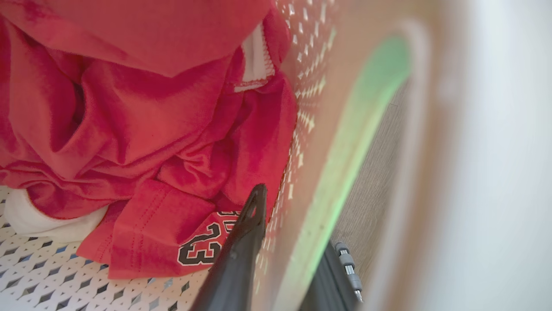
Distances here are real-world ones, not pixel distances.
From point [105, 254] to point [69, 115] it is 3.1 inches.
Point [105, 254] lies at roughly 4.6 inches from the camera.
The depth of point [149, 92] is 4.0 inches.
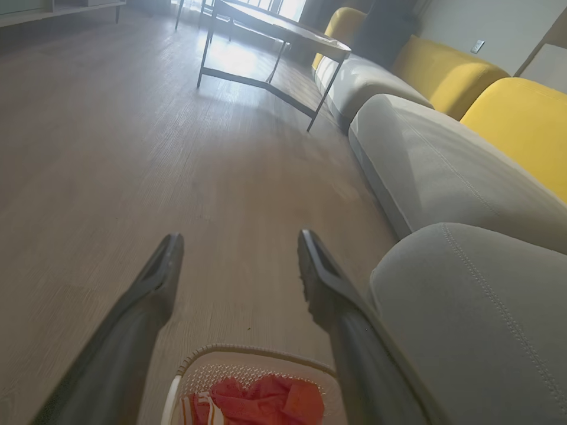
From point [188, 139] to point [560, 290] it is 41.0 inches.
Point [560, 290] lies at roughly 19.9 inches from the camera.
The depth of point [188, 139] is 40.7 inches.
